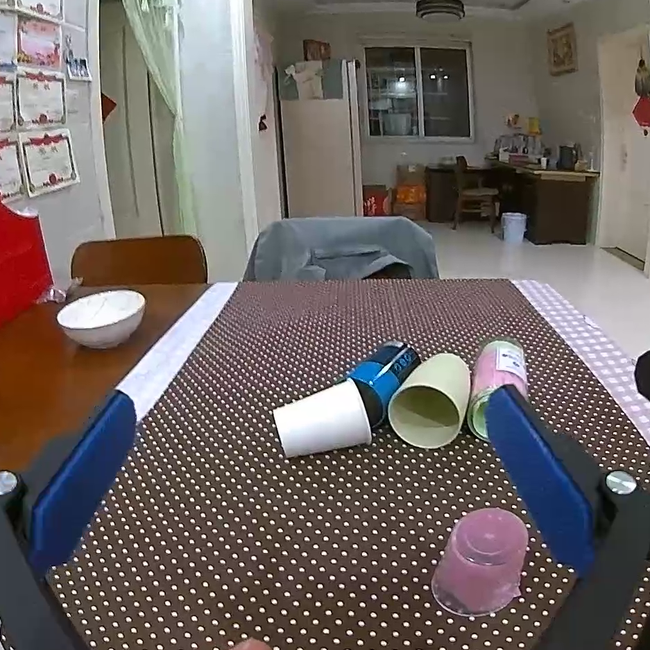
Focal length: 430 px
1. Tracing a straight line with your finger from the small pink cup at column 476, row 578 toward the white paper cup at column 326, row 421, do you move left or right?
Left
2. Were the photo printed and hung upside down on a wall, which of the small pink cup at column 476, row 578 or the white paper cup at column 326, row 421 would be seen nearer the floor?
The white paper cup
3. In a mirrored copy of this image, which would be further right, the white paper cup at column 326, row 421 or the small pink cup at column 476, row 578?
The white paper cup
